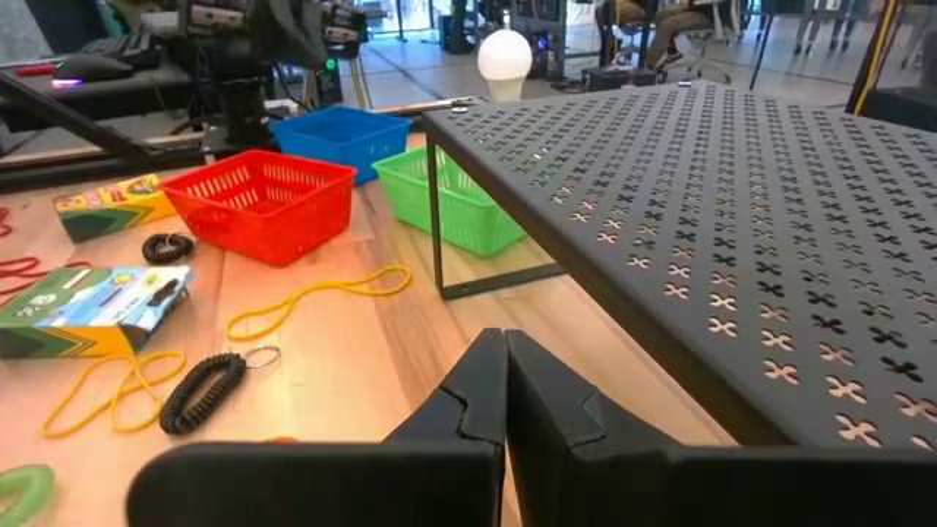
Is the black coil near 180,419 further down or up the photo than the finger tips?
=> down
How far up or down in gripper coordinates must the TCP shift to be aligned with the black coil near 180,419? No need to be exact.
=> 12 cm down
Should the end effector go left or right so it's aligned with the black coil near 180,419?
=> left
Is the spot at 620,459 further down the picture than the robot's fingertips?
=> yes
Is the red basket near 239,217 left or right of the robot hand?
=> left
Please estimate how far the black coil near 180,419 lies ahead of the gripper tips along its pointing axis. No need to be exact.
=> about 12 cm
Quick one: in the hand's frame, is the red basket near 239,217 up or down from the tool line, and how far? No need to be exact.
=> 4 cm down
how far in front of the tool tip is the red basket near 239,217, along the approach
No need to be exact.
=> about 28 cm
